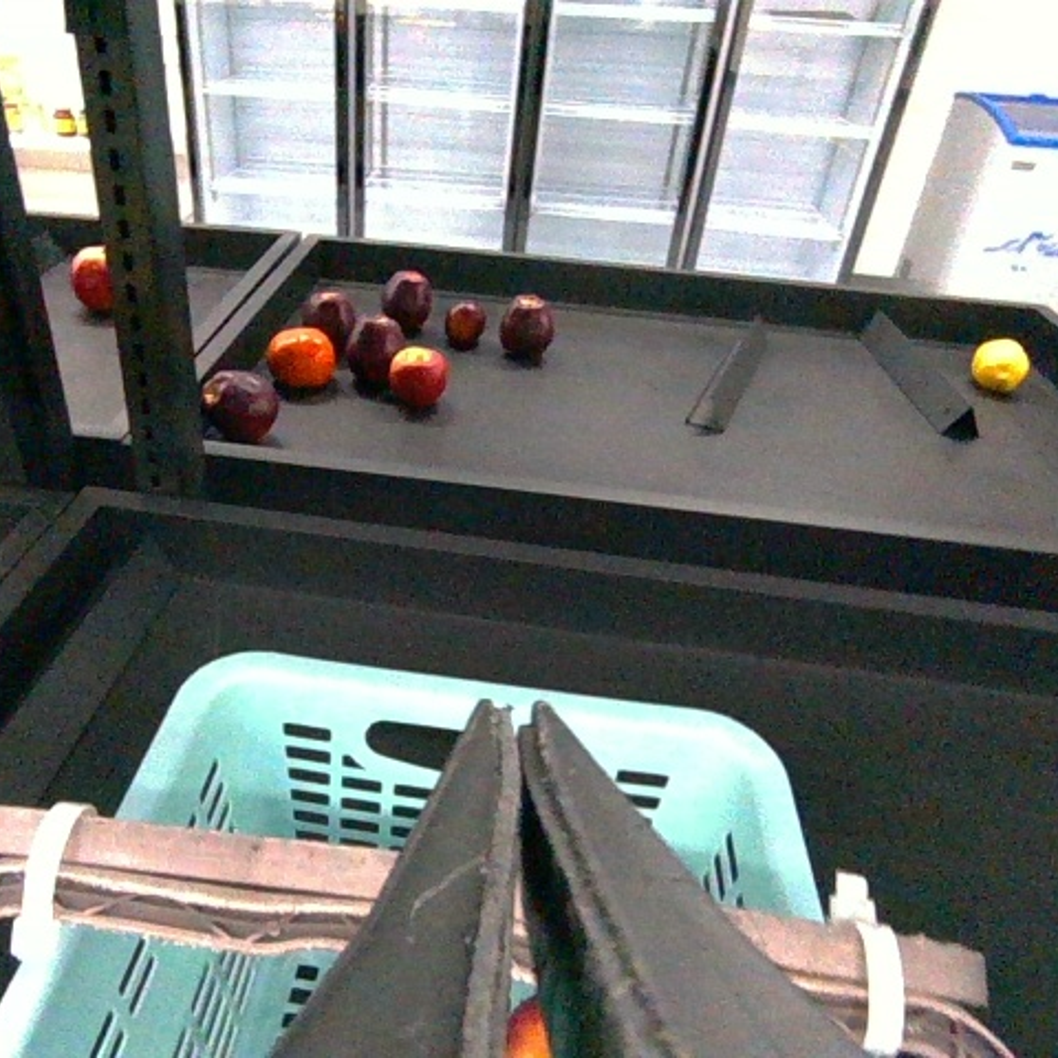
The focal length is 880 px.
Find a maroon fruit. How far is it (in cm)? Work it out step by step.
Position in the image: (404, 292)
Opposite edges: (390, 279), (427, 317)
Size in the image = sqrt((427 - 390)^2 + (317 - 279)^2) = 53 px
True size: about 7.5 cm
Depth = focal length * true size / size in the image = 880 * 7.5 / 53 = 124.5 cm
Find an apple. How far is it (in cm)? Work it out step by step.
Position in the image: (419, 373)
Opposite edges: (413, 407), (423, 348)
Size in the image = sqrt((423 - 413)^2 + (407 - 348)^2) = 60 px
True size: about 7.3 cm
Depth = focal length * true size / size in the image = 880 * 7.3 / 60 = 107.1 cm
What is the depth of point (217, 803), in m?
0.423
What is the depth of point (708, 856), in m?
0.415
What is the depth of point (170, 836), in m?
0.220
